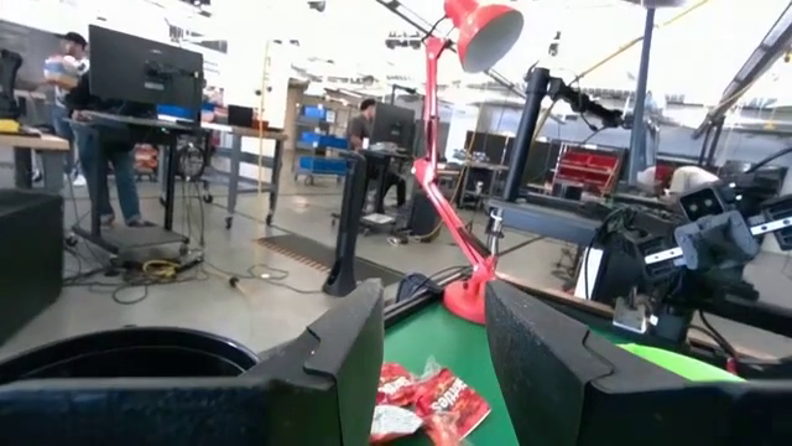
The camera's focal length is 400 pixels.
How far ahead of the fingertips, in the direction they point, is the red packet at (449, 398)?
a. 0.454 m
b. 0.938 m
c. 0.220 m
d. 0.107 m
c
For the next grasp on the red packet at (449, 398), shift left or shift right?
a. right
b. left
a
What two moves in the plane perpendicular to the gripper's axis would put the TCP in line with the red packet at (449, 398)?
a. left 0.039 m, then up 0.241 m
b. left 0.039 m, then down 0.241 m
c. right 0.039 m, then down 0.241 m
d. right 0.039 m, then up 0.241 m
c
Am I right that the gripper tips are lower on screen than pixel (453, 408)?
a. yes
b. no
b
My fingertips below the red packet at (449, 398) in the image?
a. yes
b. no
b
